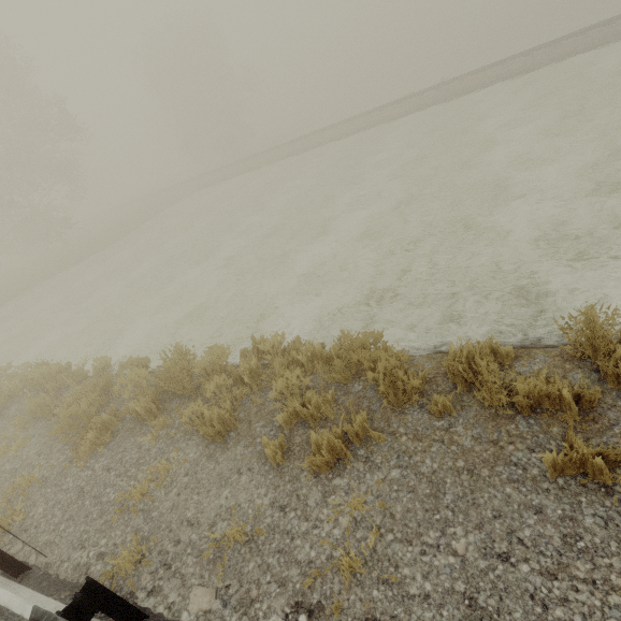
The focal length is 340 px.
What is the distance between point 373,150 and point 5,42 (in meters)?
27.8

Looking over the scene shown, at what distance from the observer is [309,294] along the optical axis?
854 cm

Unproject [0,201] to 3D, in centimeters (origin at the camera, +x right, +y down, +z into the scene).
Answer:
(-2068, -730, 2218)

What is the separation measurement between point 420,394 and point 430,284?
344 cm

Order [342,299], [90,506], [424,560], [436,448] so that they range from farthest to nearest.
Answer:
[342,299]
[90,506]
[436,448]
[424,560]

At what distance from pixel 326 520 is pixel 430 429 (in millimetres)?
1435

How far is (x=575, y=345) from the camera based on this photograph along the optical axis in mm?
3920

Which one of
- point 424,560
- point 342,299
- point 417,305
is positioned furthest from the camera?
point 342,299

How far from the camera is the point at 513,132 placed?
14.2 metres

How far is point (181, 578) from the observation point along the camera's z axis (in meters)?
3.38

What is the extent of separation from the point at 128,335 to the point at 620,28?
30984 millimetres

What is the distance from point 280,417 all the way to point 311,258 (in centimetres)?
673

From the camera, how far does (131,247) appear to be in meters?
21.7

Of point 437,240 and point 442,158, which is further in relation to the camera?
point 442,158

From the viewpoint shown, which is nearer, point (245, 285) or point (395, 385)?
point (395, 385)

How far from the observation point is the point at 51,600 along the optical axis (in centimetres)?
350

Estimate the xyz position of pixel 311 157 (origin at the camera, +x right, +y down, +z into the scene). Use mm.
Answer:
(16, -12921, 28679)

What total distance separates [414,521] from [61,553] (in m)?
4.14

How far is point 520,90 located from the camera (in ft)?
69.1

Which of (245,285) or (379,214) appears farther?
(379,214)

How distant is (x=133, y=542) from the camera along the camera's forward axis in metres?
3.90

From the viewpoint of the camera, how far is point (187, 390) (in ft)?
19.0

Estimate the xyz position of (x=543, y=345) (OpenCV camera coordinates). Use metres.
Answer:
(2.98, 0.44, 4.51)
